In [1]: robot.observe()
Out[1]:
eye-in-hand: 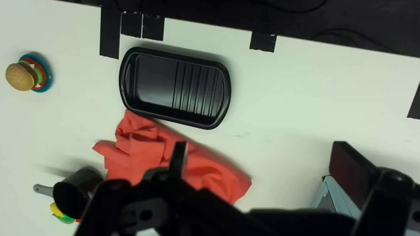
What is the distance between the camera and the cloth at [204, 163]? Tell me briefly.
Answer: 0.624 m or so.
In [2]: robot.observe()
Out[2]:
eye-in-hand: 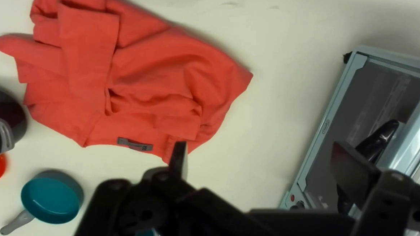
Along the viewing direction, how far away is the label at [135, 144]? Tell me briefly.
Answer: 0.500 m or so.
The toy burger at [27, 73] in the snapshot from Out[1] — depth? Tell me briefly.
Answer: Depth: 0.626 m.
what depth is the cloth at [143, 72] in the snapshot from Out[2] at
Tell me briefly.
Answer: The depth is 0.410 m.
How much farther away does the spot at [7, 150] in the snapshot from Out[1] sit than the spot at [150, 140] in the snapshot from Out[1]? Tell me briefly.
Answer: Around 0.167 m, I think.
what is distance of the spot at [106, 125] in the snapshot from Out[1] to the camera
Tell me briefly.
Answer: That's 0.684 m.
